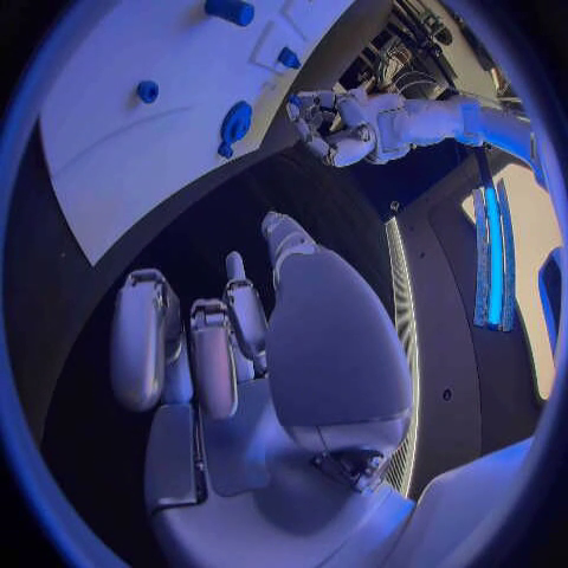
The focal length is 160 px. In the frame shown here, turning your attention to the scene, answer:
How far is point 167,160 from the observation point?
0.14 metres

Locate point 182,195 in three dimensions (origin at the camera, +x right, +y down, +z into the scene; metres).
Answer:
(-0.172, -0.124, 0.234)

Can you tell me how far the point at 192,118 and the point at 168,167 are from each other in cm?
5.6

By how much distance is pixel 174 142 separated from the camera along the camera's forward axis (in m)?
0.13

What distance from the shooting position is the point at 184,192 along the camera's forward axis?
23.3cm

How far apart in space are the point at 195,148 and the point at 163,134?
0.07 meters

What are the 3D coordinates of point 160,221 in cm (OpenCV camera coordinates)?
(-20.0, -8.3, 21.4)

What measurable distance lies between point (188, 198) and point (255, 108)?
0.589 ft

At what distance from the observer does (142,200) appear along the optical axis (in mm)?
141

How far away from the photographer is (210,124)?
0.530 ft

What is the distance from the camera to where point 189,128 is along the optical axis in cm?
13.7

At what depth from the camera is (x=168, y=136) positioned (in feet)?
0.39

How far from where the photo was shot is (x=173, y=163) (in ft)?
0.51

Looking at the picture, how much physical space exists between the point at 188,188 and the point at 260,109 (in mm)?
181

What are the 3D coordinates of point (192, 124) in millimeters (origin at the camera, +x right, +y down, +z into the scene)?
(-105, -152, 136)

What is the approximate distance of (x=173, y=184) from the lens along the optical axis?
0.18 metres
